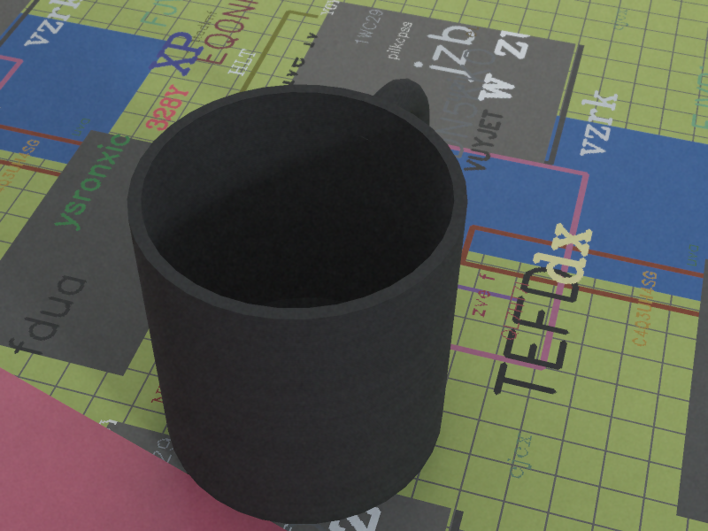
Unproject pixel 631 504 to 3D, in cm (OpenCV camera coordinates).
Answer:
(7.2, 6.2, 29.3)

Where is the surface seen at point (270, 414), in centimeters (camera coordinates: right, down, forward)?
(-1.9, 3.3, 25.4)

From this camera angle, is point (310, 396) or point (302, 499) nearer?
point (310, 396)

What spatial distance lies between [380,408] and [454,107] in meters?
0.17

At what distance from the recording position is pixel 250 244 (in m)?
0.31

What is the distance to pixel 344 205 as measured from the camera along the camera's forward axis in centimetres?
30.4

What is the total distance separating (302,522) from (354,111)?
0.10 meters

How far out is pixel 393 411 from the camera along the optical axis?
26.4cm

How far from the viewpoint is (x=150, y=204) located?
0.864ft

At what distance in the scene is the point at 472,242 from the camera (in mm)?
356

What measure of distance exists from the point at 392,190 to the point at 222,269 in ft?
0.18

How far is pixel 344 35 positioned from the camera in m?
0.43

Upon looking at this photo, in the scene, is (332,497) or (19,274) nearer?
(332,497)

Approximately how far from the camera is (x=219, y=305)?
0.23 metres

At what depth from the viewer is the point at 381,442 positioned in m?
0.27

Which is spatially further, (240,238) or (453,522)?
(240,238)
